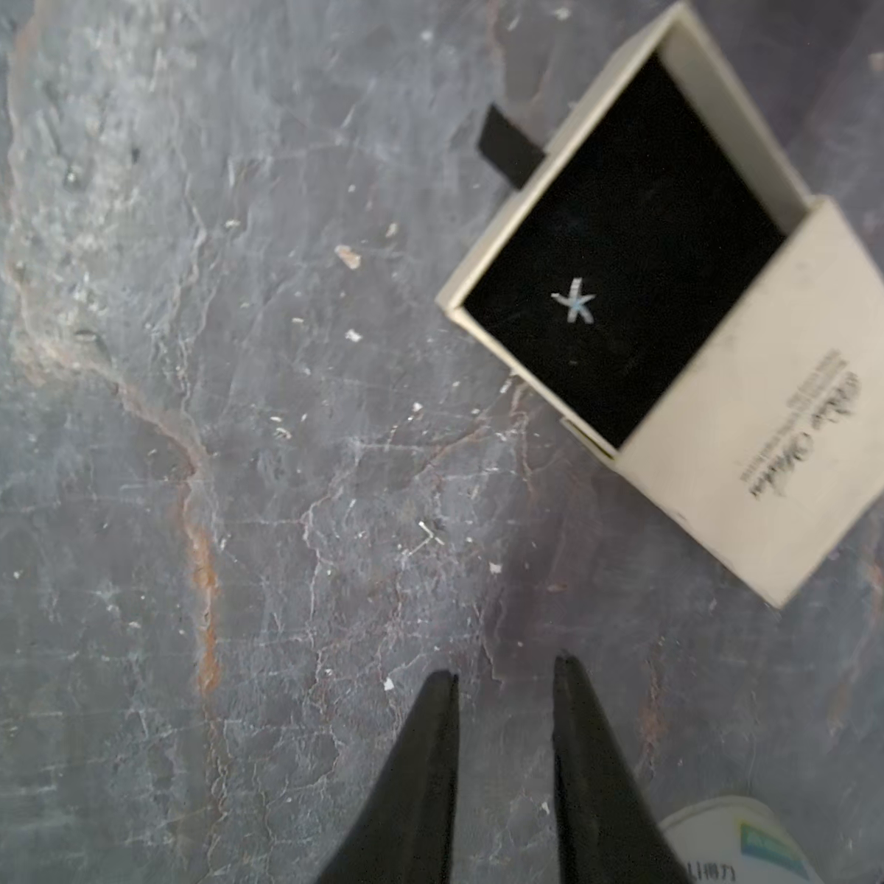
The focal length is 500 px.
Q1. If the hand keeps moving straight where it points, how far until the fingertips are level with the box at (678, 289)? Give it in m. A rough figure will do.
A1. 0.07 meters.

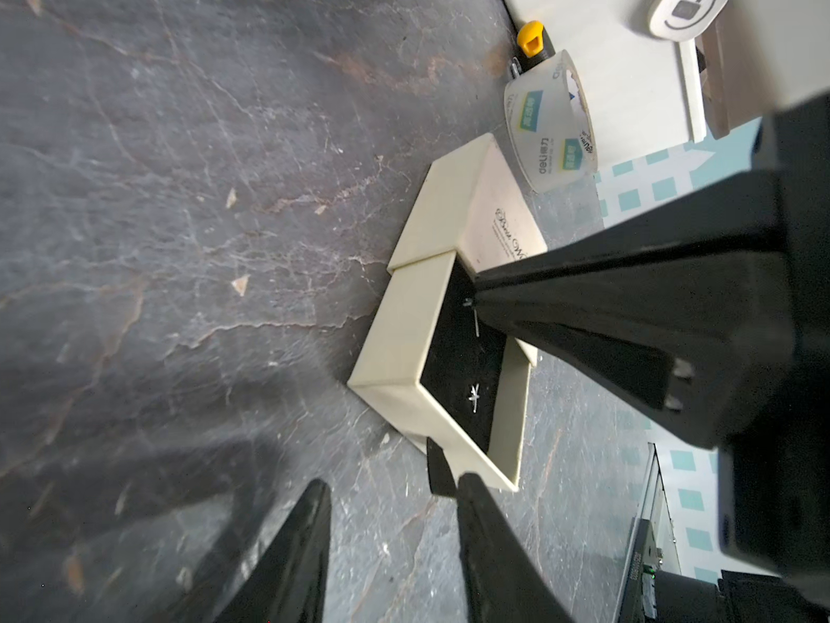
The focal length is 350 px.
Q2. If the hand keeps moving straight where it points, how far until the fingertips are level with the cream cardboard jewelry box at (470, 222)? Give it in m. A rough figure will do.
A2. 0.08 meters.

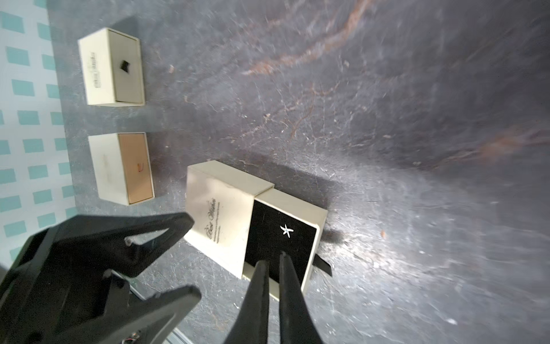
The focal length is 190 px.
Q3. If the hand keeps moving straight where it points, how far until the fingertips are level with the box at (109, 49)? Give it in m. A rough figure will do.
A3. 0.20 meters.

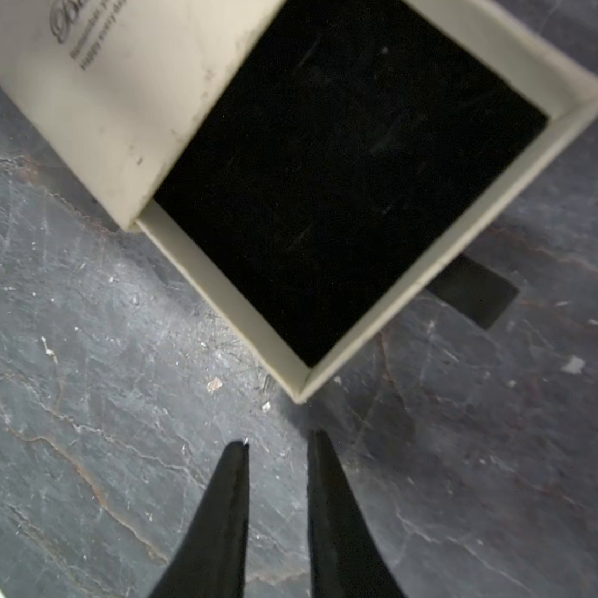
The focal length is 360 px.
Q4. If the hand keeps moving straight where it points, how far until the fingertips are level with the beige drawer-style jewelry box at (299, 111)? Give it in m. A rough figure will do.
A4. 0.04 meters.

